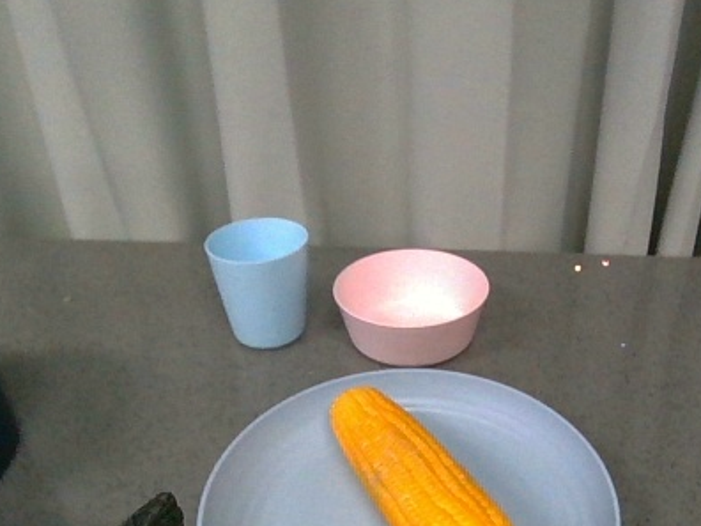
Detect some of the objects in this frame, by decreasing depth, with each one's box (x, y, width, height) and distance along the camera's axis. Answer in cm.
1. pink bowl: [333, 250, 157, 117]; 60.1 cm
2. light blue cup: [204, 218, 104, 131]; 51.1 cm

